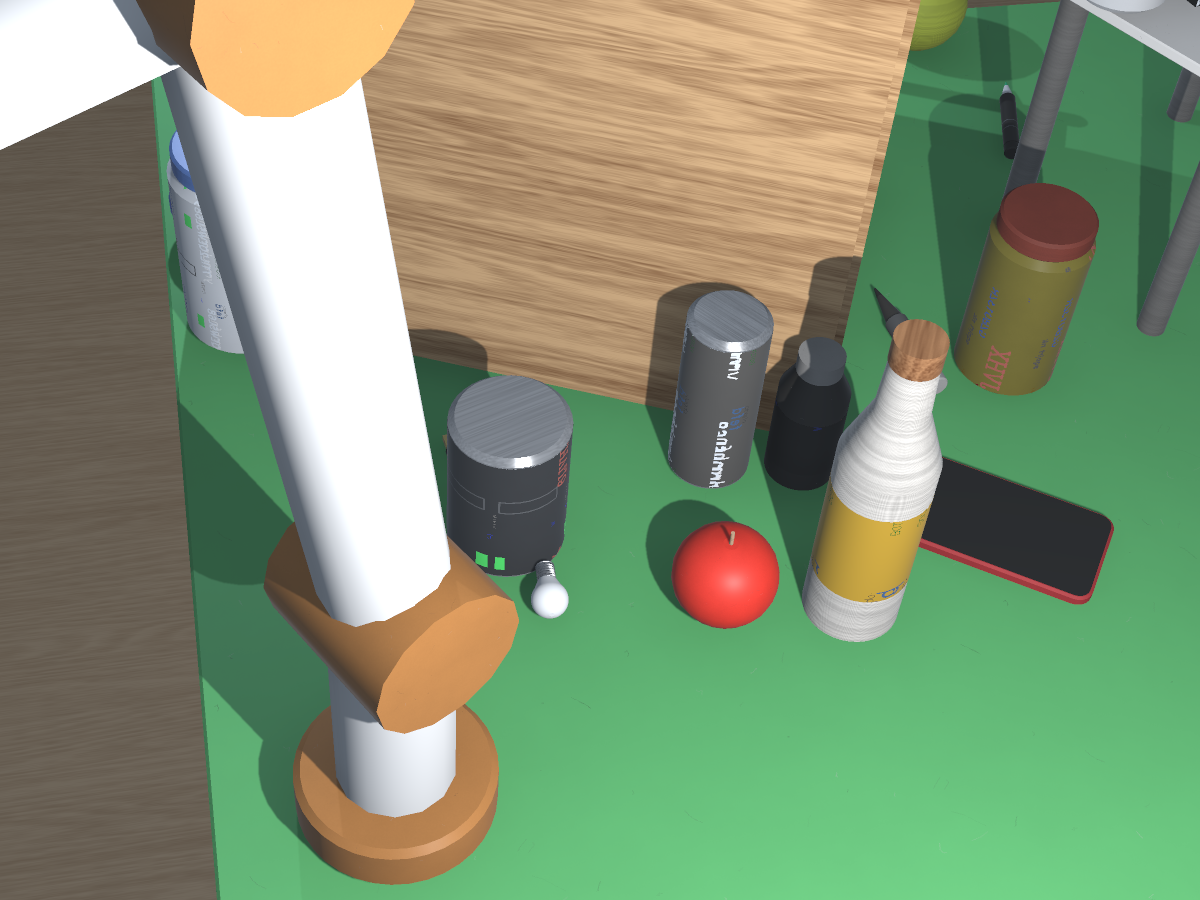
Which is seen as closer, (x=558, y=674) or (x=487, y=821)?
(x=487, y=821)

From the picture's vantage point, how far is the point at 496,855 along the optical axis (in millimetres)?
1030

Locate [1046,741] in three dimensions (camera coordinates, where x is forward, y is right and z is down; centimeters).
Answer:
(110.3, 26.3, 17.1)

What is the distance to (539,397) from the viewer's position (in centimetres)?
111.0

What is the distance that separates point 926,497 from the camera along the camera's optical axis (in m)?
1.052

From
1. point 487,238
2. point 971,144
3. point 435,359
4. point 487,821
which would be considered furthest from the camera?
point 971,144

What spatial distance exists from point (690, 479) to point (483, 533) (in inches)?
6.16

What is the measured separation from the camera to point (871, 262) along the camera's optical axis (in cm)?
137.1

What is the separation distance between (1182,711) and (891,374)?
0.992ft

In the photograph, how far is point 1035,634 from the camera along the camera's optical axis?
1.155 meters

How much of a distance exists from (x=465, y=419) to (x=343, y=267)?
0.417 m

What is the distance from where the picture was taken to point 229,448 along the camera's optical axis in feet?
3.980

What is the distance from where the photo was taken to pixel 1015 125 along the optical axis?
1.471m

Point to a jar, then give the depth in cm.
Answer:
(1026,288), 121.0 cm

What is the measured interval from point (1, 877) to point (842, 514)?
1.278m

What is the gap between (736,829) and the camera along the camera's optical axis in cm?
105.1

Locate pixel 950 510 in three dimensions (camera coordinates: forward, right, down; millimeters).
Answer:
(1206, 226, 39)

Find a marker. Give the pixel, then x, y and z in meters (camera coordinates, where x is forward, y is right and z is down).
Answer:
[1009, 122], at (1.472, 0.322, -0.257)

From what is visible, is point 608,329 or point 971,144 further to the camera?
point 971,144
